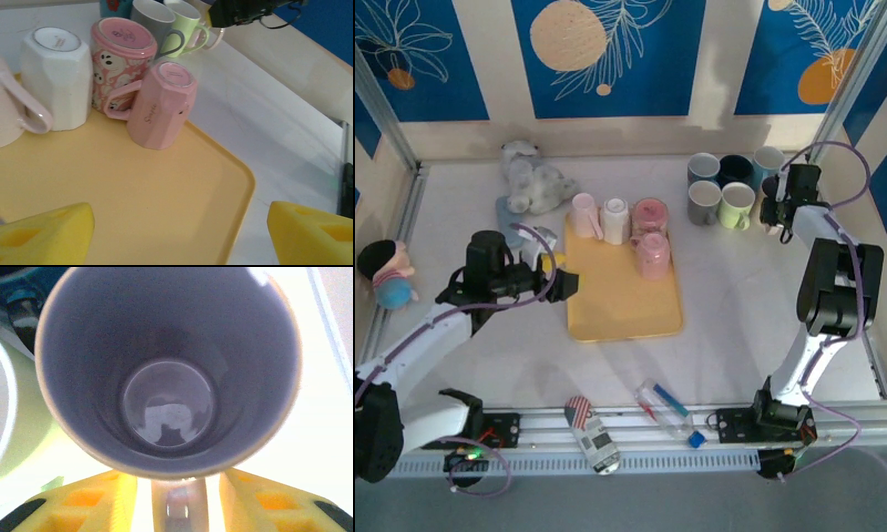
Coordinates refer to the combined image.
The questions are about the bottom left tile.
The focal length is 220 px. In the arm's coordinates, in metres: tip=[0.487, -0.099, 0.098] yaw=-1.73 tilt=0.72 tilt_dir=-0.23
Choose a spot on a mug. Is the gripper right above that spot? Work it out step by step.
Mug: pixel (168, 377)
Spot straight below the gripper: (172, 467)
Offset right in the picture ≈ -0.004 m
Offset up in the picture ≈ 0.060 m
Picture right, in the arm's axes = (cos(yaw), sin(yaw)) = (cos(-1.73), sin(-1.73)) = (-0.159, -0.987)
Picture up, in the arm's axes = (-sin(yaw), cos(yaw)) = (0.987, -0.159)
Move = offset right * picture right + offset up * picture up = -0.004 * (-0.159, -0.987) + 0.060 * (0.987, -0.159) = (0.060, -0.006) m
New position = tip + move = (0.487, -0.099) + (0.060, -0.006) = (0.547, -0.105) m
Distance to move = sqrt(0.060^2 + (-0.006)^2) = 0.060 m
Lined up (within 0.02 m)? 0.060 >= 0.02, so no
